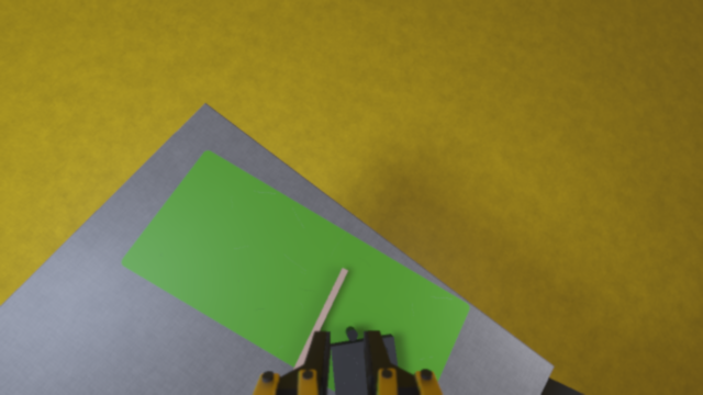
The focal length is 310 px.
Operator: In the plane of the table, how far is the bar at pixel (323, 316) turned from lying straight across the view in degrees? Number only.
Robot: 64
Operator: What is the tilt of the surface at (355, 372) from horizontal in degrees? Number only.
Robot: 0
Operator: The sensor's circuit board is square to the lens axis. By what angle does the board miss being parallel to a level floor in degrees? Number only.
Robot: 14
